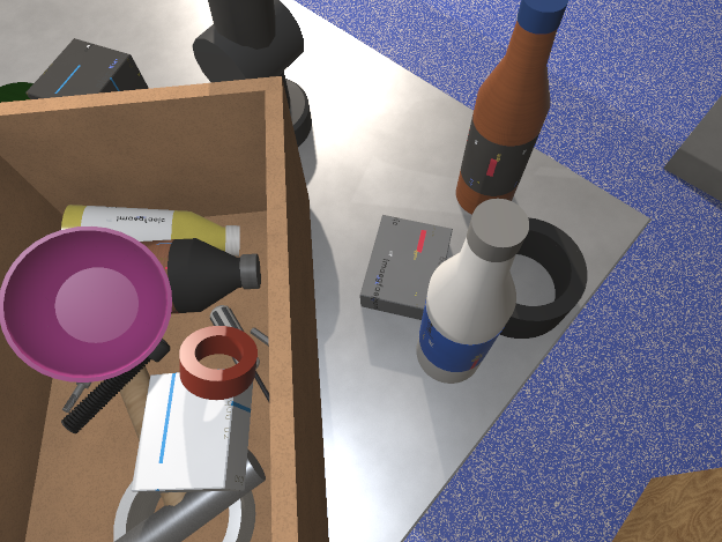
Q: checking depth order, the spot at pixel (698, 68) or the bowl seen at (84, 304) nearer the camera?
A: the bowl seen at (84, 304)
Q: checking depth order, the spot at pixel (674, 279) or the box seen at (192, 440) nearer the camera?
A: the box seen at (192, 440)
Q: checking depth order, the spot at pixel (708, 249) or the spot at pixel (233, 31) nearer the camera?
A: the spot at pixel (233, 31)
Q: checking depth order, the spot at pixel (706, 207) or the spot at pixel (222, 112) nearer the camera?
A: the spot at pixel (222, 112)
